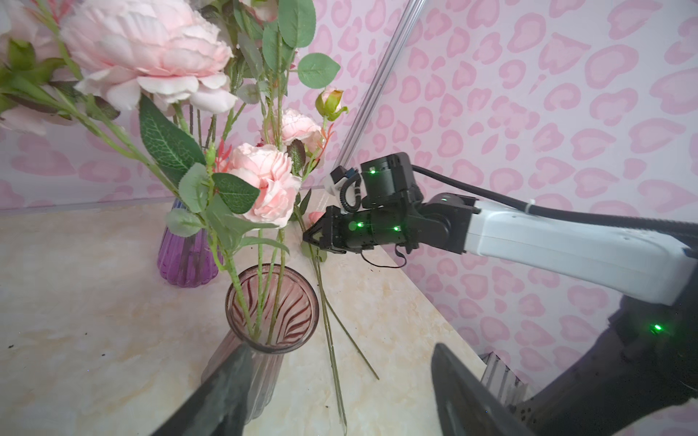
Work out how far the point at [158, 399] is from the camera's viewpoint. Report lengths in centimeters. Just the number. 32.3
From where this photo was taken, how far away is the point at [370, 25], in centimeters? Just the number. 65.0
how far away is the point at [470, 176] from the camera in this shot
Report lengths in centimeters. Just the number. 66.9
